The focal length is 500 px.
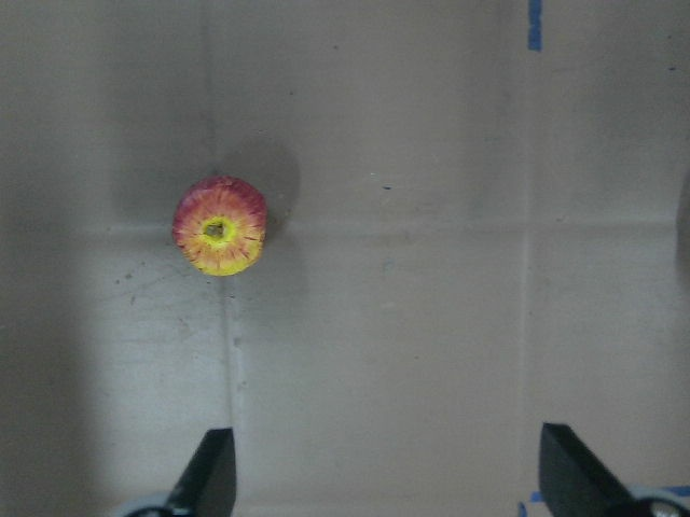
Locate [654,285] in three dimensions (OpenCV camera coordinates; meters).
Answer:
(0.253, 0.021, 0.409)

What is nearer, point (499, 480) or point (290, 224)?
point (290, 224)

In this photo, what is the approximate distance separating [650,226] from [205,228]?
13.62 inches

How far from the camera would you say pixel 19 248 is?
0.397 metres

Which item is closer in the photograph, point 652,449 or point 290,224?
point 290,224

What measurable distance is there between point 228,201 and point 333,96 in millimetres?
123

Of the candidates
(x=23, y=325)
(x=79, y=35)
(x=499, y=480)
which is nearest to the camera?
(x=79, y=35)

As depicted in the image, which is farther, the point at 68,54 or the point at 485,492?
the point at 485,492

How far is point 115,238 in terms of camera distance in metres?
0.397

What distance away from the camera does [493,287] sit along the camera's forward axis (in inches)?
16.03

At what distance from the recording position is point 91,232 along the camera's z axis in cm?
39.6

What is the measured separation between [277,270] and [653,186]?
30.7 centimetres

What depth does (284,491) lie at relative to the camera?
42.9cm

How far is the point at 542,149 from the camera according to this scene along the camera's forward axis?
39.2 centimetres

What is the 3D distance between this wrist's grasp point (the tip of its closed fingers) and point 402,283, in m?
0.250

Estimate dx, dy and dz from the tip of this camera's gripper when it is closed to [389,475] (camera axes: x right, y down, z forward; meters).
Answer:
(0.025, 0.127, 0.269)

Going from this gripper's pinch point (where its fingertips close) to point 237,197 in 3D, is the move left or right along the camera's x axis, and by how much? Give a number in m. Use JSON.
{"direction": "left", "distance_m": 0.084}

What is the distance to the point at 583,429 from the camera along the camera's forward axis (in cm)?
42.6

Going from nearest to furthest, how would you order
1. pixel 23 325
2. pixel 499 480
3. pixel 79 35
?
pixel 79 35 < pixel 23 325 < pixel 499 480

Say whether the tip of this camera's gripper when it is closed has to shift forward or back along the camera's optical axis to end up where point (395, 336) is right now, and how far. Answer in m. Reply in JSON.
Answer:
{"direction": "forward", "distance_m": 0.251}

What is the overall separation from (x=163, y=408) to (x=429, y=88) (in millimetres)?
336

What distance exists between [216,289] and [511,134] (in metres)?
0.264

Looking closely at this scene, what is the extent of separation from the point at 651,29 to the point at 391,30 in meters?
0.199

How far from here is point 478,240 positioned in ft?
1.317

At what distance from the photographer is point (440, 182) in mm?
394

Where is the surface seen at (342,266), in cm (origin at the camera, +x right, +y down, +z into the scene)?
(-0.3, 0.5, 40.3)

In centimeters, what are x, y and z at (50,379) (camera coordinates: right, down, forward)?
(-24.4, 9.9, 41.1)
